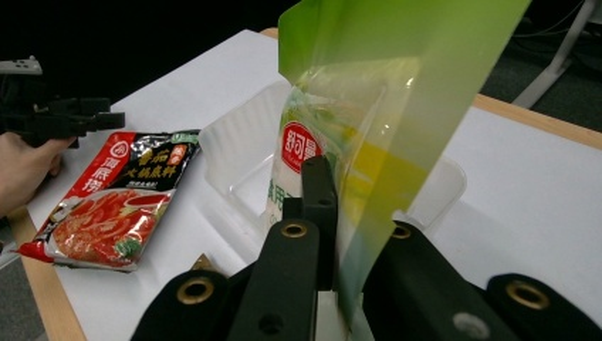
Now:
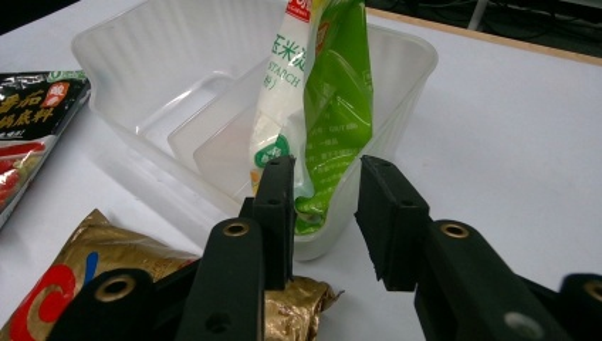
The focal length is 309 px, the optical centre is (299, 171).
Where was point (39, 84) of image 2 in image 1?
[166, 144]
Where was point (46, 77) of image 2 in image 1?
[170, 138]
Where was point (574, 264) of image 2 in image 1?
out of view
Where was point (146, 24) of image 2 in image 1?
[247, 115]
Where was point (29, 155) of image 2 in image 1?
[160, 205]
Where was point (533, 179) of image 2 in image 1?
[557, 279]
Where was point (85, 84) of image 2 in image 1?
[196, 146]
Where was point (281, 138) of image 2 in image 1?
hidden
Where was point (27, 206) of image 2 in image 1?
[156, 240]
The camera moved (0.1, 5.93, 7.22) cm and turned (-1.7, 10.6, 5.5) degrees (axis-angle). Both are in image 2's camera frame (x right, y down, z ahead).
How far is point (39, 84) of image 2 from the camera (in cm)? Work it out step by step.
Same point in image 1: (166, 144)
Lens distortion: small
Without the rotation = (166, 144) rotated by (1.7, -10.6, -5.5) degrees = (88, 149)
Parallax in y = 149 − 84 = 65 px
Pixels from centre = 149 − 171 = -22 px
Depth = (focal length × move down − pixels from centre × move ahead) ÷ parallax = (309 × 5.93 − (-22) × 7.22) ÷ 65 = (1832.37 − (-158.84)) ÷ 65 = 1991.21 ÷ 65 = 30.6 cm
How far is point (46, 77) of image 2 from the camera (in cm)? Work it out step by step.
Same point in image 1: (170, 138)
Lens distortion: small
Without the rotation = (170, 138) rotated by (1.7, -10.6, -5.5) degrees = (92, 142)
Parallax in y = 142 − 77 = 65 px
Pixels from centre = 142 − 171 = -29 px
Depth = (focal length × move down − pixels from centre × move ahead) ÷ parallax = (309 × 5.93 − (-29) × 7.22) ÷ 65 = (1832.37 − (-209.38)) ÷ 65 = 2041.75 ÷ 65 = 31.4 cm
